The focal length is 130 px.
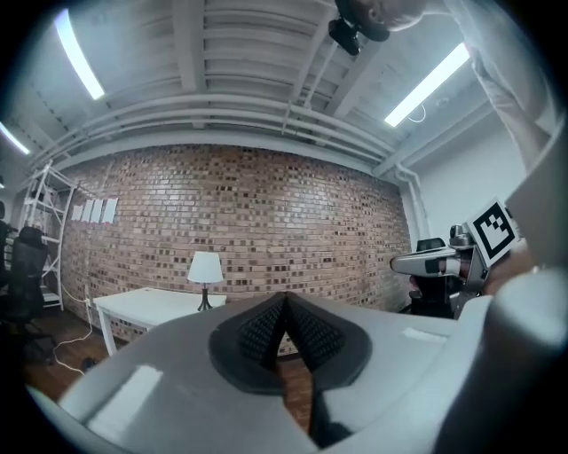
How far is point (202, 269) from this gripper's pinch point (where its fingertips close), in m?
0.749

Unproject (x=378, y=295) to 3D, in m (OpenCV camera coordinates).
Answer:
(1.296, 0.945, 1.473)

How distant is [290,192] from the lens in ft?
4.790

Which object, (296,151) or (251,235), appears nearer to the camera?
(251,235)

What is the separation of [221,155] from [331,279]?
1.859m

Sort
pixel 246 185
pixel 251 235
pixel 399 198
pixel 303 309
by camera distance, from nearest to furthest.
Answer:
pixel 303 309 → pixel 251 235 → pixel 246 185 → pixel 399 198

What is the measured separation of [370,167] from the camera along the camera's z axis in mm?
2013

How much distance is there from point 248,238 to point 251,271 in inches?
12.03

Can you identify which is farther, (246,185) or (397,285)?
(397,285)

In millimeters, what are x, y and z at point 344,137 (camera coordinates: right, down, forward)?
(797, -1150, 1455)

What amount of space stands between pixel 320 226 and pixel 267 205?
0.630m

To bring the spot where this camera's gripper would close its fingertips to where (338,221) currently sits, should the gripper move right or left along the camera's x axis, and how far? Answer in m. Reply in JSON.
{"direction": "right", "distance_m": 0.661}

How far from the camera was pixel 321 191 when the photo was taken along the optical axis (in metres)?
1.582

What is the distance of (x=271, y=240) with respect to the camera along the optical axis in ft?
4.200

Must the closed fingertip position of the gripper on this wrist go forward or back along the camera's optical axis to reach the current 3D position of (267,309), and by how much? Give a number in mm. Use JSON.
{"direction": "back", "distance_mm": 29}

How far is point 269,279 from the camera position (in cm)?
119.0

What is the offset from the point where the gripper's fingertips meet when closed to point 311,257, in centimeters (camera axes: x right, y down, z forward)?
(29.0, 27.1, 124.0)

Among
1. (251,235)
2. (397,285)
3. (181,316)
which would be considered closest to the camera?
(181,316)

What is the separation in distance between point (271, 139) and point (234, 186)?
850 millimetres

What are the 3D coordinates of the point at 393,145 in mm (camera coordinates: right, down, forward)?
(2077, -1522, 1860)

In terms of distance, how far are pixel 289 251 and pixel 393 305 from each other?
1.887 metres

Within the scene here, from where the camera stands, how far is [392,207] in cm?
195.4

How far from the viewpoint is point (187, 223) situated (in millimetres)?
1103

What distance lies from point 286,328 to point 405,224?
293.5 cm

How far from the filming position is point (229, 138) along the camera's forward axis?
1.422m

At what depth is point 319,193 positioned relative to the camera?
156.4 centimetres

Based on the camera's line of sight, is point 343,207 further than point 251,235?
Yes
